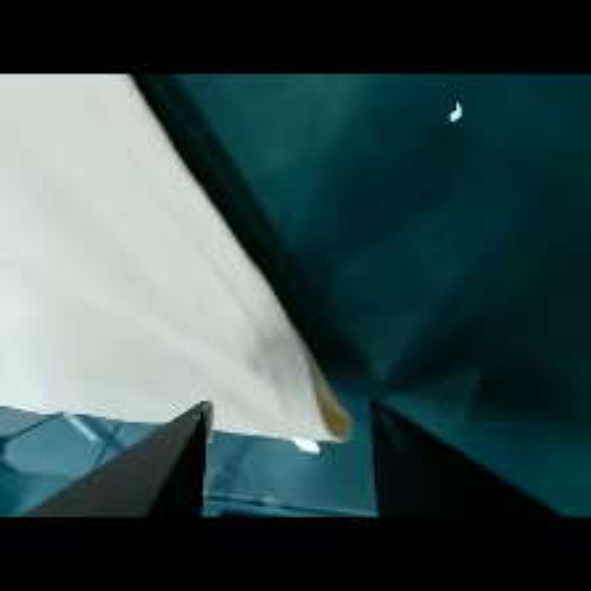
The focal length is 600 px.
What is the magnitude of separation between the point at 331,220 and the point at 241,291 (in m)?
0.041

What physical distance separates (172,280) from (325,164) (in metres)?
0.068

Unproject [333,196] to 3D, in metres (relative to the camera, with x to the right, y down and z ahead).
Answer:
(0.019, -0.032, 0.147)

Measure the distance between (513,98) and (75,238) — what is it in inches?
5.28

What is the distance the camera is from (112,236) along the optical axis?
7.34 inches

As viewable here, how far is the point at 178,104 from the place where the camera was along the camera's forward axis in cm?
14.8

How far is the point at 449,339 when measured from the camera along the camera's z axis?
6.40 inches

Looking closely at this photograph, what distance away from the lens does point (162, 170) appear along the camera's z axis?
159mm

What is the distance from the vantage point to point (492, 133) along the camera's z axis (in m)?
0.122

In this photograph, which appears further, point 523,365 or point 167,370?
point 167,370

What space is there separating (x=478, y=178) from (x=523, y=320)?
0.133ft

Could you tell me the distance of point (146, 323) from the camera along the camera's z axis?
8.38 inches

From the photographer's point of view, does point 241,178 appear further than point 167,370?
No

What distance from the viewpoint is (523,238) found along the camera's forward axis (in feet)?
0.442

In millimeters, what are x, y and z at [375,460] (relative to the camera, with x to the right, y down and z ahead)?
(31, 34, 157)

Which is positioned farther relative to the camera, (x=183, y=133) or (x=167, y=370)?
(x=167, y=370)

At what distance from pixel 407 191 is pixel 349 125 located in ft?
0.066

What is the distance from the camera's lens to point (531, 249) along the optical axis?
0.445 feet

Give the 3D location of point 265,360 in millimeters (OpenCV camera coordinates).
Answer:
(3, 10, 198)

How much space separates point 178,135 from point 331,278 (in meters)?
0.055

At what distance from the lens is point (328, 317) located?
0.576ft
